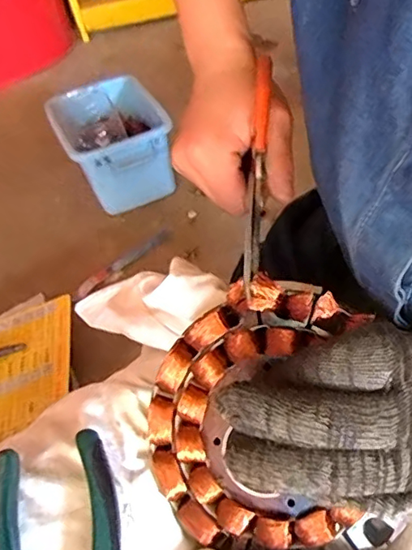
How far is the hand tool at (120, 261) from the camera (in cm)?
93.8
